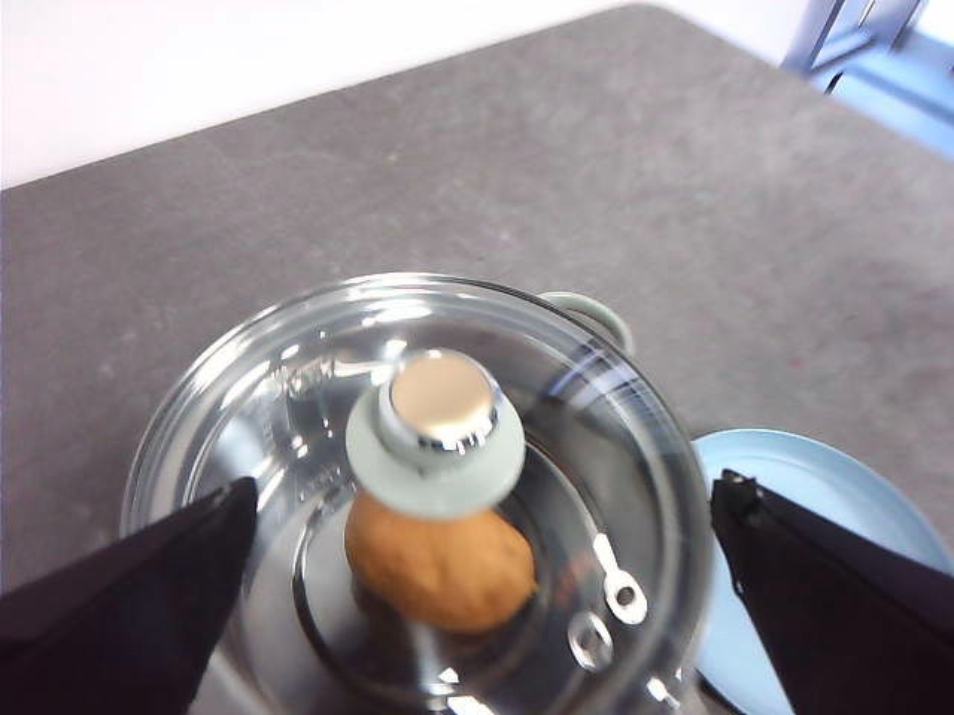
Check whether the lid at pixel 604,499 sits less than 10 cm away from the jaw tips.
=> No
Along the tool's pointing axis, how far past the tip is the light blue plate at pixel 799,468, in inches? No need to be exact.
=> About 12 in
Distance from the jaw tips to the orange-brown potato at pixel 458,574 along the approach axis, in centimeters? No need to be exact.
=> About 14 cm
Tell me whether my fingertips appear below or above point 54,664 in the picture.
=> Above
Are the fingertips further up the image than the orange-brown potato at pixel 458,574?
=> Yes
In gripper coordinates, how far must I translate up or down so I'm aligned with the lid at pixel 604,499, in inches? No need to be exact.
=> Down: 5 in
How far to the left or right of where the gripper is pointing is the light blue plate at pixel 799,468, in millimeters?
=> Right: 217 mm
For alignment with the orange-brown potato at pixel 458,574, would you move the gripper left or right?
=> Left
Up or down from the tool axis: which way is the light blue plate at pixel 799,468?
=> Down
